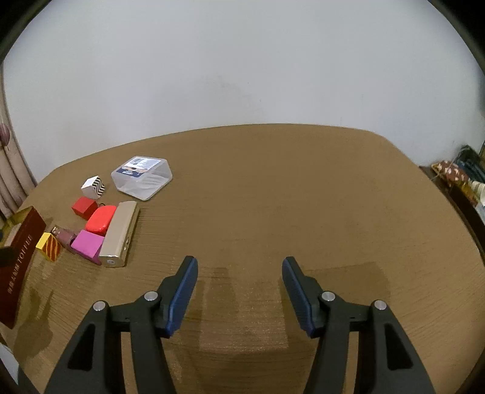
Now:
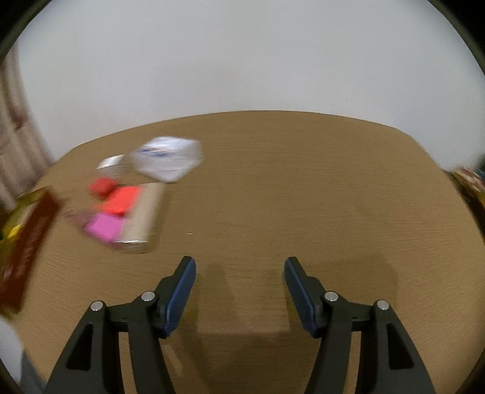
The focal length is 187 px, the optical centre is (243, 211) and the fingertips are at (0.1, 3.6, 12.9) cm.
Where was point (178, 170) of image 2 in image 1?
[153, 188]
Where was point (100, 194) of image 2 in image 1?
[81, 213]
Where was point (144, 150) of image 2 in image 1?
[122, 170]
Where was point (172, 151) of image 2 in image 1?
[146, 170]
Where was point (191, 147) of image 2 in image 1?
[163, 166]
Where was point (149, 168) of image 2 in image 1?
[127, 187]
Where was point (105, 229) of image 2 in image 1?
[88, 246]
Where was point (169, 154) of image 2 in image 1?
[144, 173]
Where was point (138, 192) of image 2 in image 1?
[116, 210]
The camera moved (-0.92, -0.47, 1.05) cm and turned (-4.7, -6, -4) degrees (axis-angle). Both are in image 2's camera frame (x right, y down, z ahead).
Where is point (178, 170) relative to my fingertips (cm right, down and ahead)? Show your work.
Match in image 1: (153, 188)
Lens distortion: small
Corrected for the turn = (153, 188) rotated by (4.7, 6, 4) degrees = (177, 168)
Parallax in y = 168 - 170 = -2 px, too small to triangulate
Depth ≈ 19.9 cm
Right of the camera ≈ -7.3 cm
Down from the camera ≈ -4.6 cm
Offset = (right, down, depth) - fingertips = (-7.3, -4.6, 19.9) - (0.1, 3.6, 12.9) = (-7.4, -8.2, 7.0) cm
Between the fingers? no
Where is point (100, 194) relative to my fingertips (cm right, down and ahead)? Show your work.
Match in image 1: (81, 213)
Lens distortion: too large to triangulate
Depth ≈ 18.7 cm
Right of the camera ≈ -18.2 cm
Down from the camera ≈ -2.2 cm
Offset = (right, down, depth) - fingertips = (-18.2, -2.2, 18.7) - (0.1, 3.6, 12.9) = (-18.3, -5.8, 5.8) cm
Between the fingers? no
